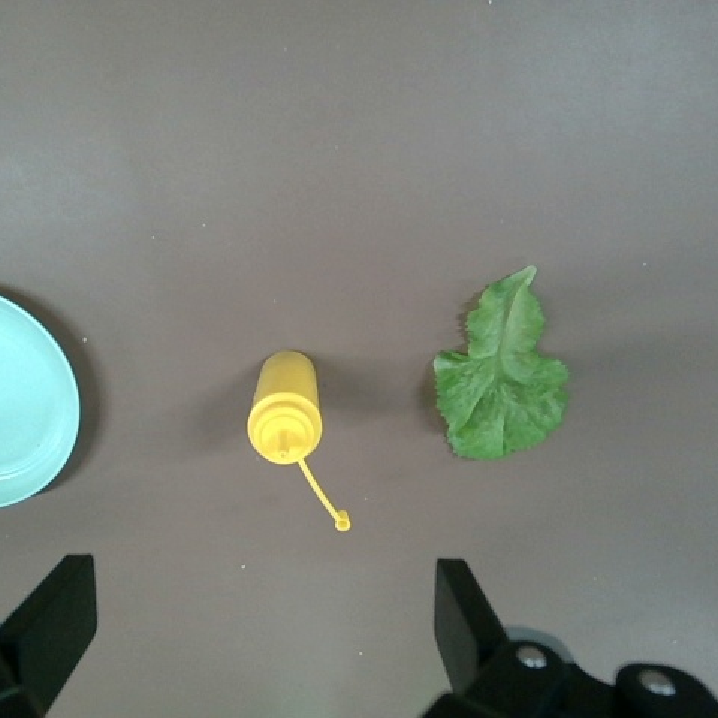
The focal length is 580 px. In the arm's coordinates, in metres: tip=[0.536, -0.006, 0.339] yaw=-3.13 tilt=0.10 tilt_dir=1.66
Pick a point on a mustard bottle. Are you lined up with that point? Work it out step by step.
Mustard bottle: pixel (283, 407)
Spot straight below the gripper: (288, 347)
Offset right in the image ≈ -0.001 m
Offset up in the image ≈ -0.011 m
Image right, in the arm's axes = (cos(yaw), sin(yaw)) = (cos(-3.13), sin(-3.13)) = (-1.000, -0.012)
Image up, in the arm's axes = (-sin(yaw), cos(yaw)) = (0.012, -1.000)
Move = offset right · image right + offset up · image up = -0.001 · (-1.000, -0.012) + (-0.011) · (0.012, -1.000) = (0.001, 0.011) m
New position = tip + move = (0.536, -0.006) + (0.001, 0.011) = (0.537, 0.005) m
Length of the move = √(0.001² + 0.011²) = 0.011 m
Lined up (within 0.02 m)? 0.011 < 0.02, so yes
